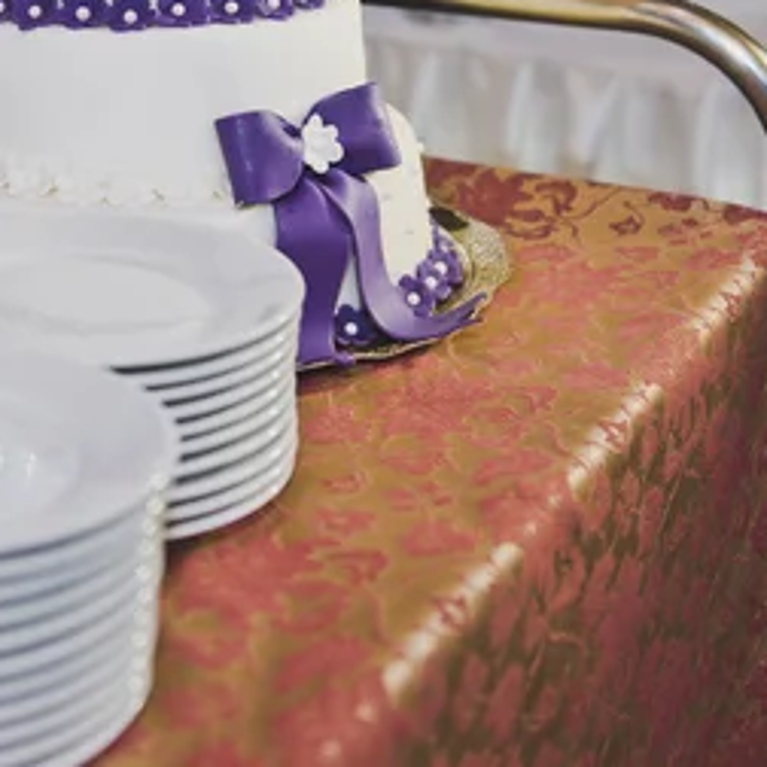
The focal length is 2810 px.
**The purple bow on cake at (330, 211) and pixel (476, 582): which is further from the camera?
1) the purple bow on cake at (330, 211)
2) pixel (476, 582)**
1

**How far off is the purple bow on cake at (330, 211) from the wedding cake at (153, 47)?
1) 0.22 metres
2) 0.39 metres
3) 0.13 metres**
3

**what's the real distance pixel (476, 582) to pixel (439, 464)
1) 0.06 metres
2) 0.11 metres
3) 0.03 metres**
2

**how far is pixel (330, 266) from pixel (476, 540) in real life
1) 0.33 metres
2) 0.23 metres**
2

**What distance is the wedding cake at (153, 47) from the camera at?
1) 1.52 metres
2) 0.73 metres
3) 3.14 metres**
1

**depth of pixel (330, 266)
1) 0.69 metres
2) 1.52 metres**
2

